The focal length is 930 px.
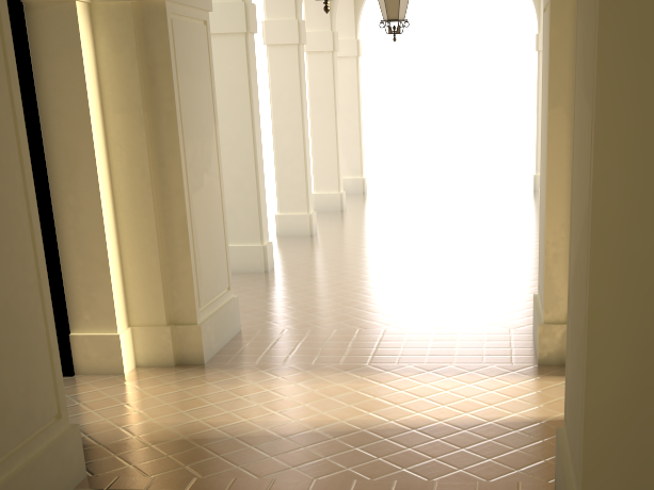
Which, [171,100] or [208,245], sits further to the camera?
[208,245]

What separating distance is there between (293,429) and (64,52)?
4.20 m

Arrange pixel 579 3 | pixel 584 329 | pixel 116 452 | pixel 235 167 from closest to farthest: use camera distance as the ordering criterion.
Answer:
pixel 584 329 < pixel 579 3 < pixel 116 452 < pixel 235 167

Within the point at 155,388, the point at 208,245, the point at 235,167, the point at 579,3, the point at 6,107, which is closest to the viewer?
the point at 579,3

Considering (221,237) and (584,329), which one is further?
(221,237)

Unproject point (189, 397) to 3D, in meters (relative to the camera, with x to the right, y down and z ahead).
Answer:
(-1.30, 1.44, 8.84)

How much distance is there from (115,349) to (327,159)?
13.3 m

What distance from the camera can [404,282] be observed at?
13.8m

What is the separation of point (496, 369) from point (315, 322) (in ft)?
9.89

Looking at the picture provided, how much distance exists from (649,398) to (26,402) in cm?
404

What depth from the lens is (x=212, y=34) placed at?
48.3 feet

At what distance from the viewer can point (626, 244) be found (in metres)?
4.68

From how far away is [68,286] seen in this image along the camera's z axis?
31.8 feet

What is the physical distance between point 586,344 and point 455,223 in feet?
49.7

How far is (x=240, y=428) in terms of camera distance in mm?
7915

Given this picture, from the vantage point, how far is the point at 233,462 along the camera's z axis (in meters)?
7.15

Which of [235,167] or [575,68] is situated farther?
[235,167]

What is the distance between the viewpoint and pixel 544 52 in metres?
9.79

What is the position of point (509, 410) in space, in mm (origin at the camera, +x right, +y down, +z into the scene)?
(1596, 1440, 8005)

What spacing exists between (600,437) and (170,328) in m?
5.90

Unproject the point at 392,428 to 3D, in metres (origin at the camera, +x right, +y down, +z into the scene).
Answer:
(0.54, 1.53, 7.71)

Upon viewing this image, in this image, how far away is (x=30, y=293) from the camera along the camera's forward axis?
652cm

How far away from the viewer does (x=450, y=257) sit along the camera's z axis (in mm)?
15815
